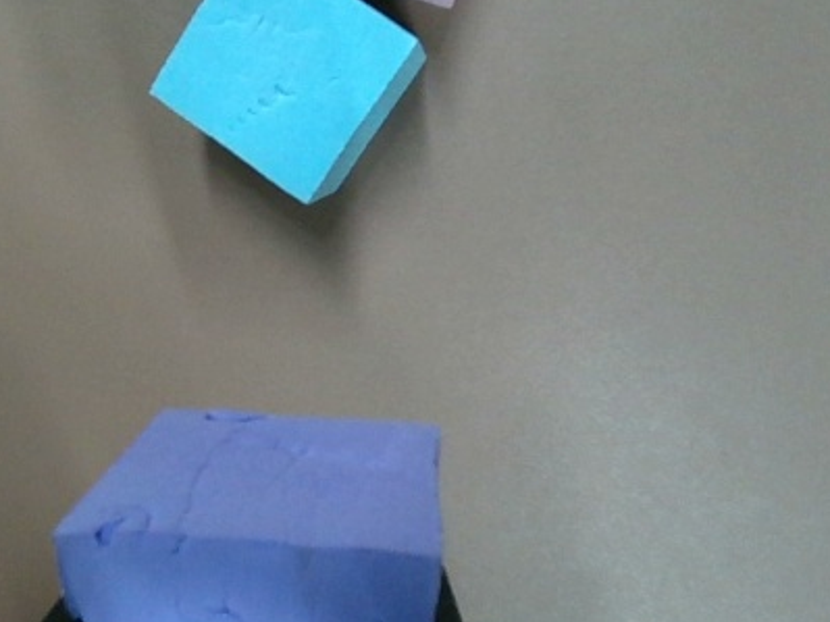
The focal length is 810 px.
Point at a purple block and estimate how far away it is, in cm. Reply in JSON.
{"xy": [250, 564], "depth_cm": 12.1}
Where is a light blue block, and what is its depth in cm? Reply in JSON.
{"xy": [288, 65], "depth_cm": 24.1}
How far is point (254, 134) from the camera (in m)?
0.247
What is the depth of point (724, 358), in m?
0.293
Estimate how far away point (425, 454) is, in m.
0.151
